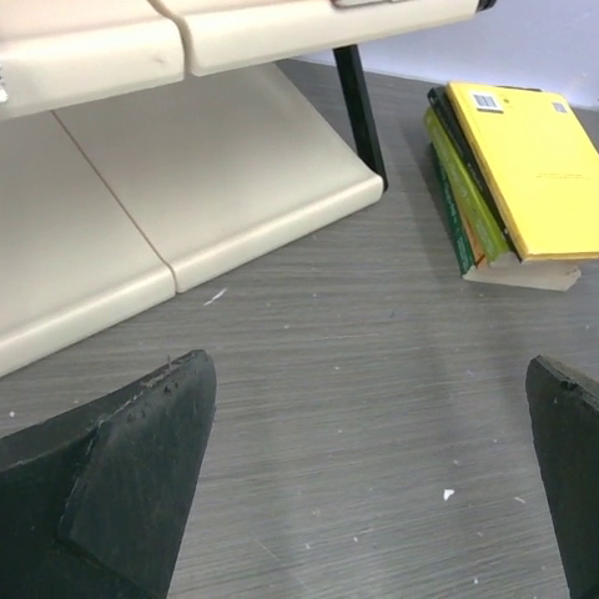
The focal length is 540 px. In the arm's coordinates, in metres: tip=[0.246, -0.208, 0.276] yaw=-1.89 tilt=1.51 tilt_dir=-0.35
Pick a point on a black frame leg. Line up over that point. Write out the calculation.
Black frame leg: at (353, 77)
Spot straight below the gripper: (225, 554)
Offset right in the image ≈ 0.039 m
Offset up in the image ≈ 0.396 m
Image right, in the arm's axes = (cos(yaw), sin(yaw)) = (cos(-1.89), sin(-1.89)) = (-0.314, -0.949)
Image up, in the arm's axes = (-sin(yaw), cos(yaw)) = (0.949, -0.314)
Move = offset right × image right + offset up × image up = 0.039 × (-0.314, -0.949) + 0.396 × (0.949, -0.314) = (0.364, -0.161) m
Goal = tip + move = (0.246, -0.208) + (0.364, -0.161) = (0.610, -0.369) m
Length of the move = √(0.364² + (-0.161)²) = 0.398 m
Lined up already (within 0.02 m)? 0.398 ≥ 0.02, so no
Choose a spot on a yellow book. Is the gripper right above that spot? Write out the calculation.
Yellow book: at (570, 221)
Spot straight below the gripper: (225, 554)
Offset right in the image ≈ 0.247 m
Offset up in the image ≈ 0.274 m
Image right, in the arm's axes = (cos(yaw), sin(yaw)) = (cos(-1.89), sin(-1.89)) = (-0.314, -0.949)
Image up, in the arm's axes = (-sin(yaw), cos(yaw)) = (0.949, -0.314)
Move = offset right × image right + offset up × image up = 0.247 × (-0.314, -0.949) + 0.274 × (0.949, -0.314) = (0.182, -0.320) m
Goal = tip + move = (0.246, -0.208) + (0.182, -0.320) = (0.428, -0.528) m
Length of the move = √(0.182² + (-0.320)²) = 0.368 m
Lined up (within 0.02 m)? 0.368 ≥ 0.02, so no
